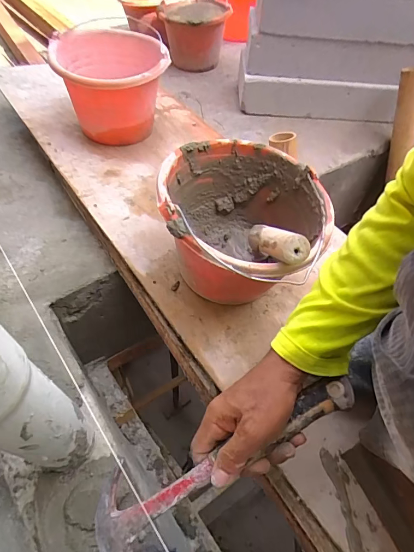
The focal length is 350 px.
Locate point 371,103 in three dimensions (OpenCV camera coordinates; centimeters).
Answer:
(46.4, -48.7, 98.7)

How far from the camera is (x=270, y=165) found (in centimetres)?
54.1

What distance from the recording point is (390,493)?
1.198 feet

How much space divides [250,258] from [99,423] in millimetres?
325

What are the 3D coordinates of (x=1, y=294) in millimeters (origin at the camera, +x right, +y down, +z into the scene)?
(-368, 34, 627)

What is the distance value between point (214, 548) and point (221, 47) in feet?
4.734

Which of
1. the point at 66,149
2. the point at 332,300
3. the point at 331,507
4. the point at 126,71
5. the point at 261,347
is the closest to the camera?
the point at 332,300

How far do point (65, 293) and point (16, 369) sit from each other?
38.4cm

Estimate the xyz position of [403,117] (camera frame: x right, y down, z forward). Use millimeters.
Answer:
(516, -414, 919)

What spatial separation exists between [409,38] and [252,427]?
101.7cm

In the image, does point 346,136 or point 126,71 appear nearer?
point 126,71

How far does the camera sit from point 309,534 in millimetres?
391

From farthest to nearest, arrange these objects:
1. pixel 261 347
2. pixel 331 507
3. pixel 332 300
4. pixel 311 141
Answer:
1. pixel 311 141
2. pixel 261 347
3. pixel 331 507
4. pixel 332 300

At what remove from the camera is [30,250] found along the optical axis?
69.5 centimetres

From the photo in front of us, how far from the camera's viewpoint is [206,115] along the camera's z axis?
3.489 ft

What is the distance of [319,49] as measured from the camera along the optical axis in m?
0.896

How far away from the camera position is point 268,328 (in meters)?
0.524

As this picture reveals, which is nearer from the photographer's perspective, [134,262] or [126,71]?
[134,262]

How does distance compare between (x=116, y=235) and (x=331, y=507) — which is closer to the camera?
(x=331, y=507)

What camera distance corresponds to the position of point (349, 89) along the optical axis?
0.959m

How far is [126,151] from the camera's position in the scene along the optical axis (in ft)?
2.548

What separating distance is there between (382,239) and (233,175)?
318mm

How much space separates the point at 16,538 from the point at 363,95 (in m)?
1.176
